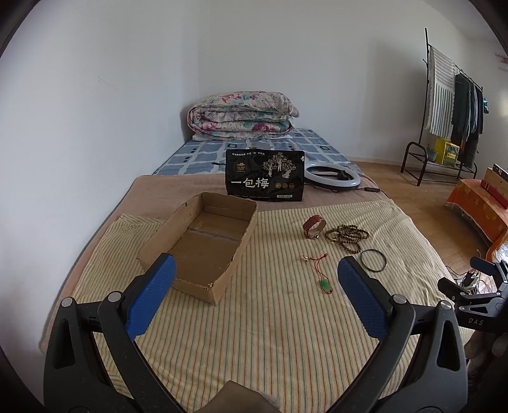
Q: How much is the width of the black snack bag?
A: 15.0 cm.
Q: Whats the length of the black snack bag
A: 23.3 cm.
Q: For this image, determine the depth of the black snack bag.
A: 57.8 cm.
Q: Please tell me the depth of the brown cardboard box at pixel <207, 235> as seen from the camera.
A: 44.7 cm.
